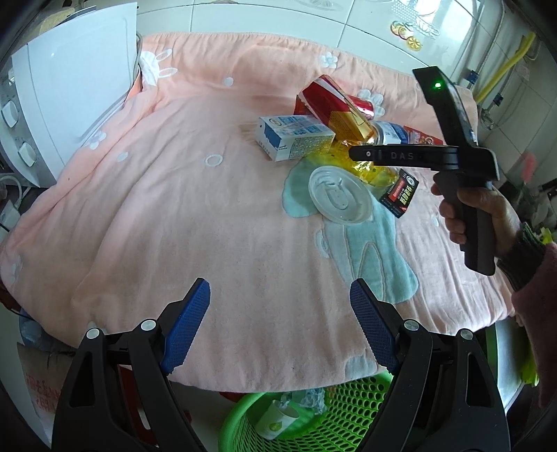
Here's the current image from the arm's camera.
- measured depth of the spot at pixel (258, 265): 8.3 inches
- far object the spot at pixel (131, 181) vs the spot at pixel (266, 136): the spot at pixel (266, 136)
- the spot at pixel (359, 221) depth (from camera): 10.8 inches
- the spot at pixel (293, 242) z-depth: 9.2 inches
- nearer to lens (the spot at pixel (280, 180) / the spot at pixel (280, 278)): the spot at pixel (280, 278)
